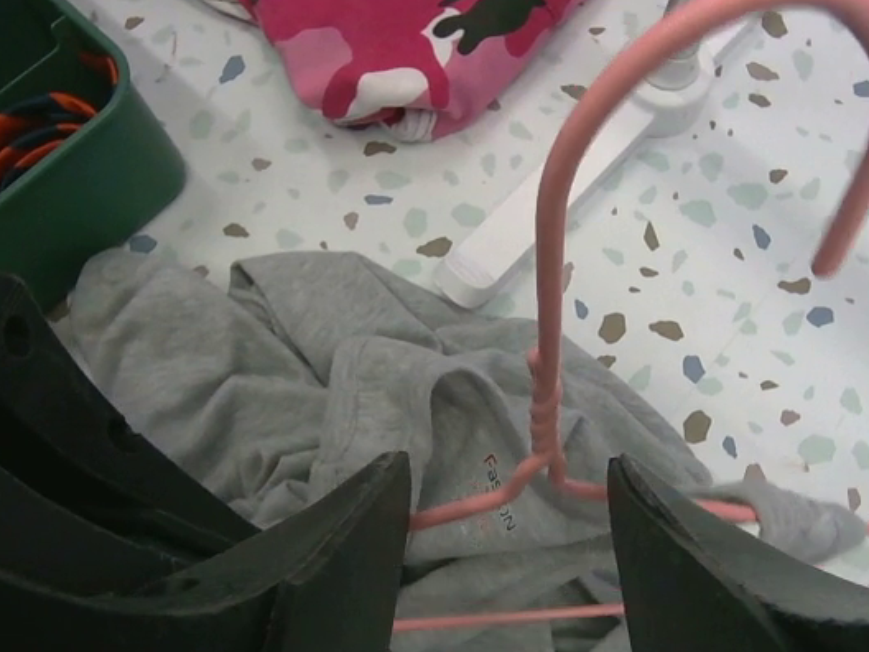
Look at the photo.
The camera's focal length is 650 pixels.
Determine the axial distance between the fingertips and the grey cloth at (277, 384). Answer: roughly 12.2 cm
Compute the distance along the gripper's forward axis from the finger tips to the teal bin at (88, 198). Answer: roughly 19.9 cm
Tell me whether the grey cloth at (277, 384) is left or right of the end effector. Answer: left
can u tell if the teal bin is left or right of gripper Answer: left
